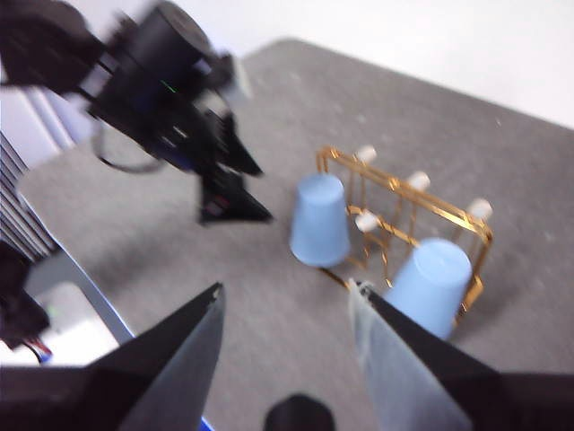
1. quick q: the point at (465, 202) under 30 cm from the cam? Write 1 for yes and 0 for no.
0
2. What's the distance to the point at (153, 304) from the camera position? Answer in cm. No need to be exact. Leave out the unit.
58
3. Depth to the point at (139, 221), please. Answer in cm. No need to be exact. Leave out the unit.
69
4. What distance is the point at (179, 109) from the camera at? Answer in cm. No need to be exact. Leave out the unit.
36
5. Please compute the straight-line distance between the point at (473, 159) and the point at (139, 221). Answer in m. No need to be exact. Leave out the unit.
0.59
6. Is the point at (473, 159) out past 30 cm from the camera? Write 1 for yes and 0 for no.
1
